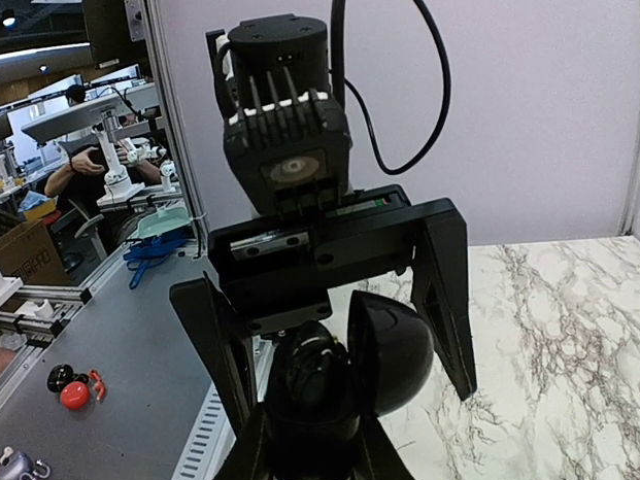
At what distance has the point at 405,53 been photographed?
56.6cm

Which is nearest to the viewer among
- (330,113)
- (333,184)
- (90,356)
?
(330,113)

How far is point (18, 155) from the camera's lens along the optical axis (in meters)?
2.55

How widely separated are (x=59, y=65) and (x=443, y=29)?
5.27 m

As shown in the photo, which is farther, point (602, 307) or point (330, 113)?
point (602, 307)

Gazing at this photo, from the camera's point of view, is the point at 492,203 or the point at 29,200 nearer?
the point at 492,203

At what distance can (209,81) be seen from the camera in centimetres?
62.8

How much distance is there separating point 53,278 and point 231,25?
8.258 ft

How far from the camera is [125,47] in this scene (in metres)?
0.68

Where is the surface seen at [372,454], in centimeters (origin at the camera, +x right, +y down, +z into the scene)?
(1.2, 4.8, 6.9)

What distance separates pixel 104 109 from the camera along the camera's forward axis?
0.73 m

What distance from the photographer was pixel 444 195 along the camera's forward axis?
0.69m

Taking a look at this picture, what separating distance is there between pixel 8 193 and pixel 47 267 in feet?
2.46

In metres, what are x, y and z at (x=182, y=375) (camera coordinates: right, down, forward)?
(-0.194, 0.194, 0.455)

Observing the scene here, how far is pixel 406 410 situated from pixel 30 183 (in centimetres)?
344.8

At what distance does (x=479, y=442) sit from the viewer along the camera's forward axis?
31.5cm

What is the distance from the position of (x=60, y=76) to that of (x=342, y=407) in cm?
557.9

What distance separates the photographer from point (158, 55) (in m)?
0.59

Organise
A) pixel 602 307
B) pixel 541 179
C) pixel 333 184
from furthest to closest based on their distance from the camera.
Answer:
pixel 541 179, pixel 602 307, pixel 333 184

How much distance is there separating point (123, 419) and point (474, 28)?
0.84m

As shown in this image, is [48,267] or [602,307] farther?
[48,267]

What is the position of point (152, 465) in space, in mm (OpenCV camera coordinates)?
(-194, 265, 325)

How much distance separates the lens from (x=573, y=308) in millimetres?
457
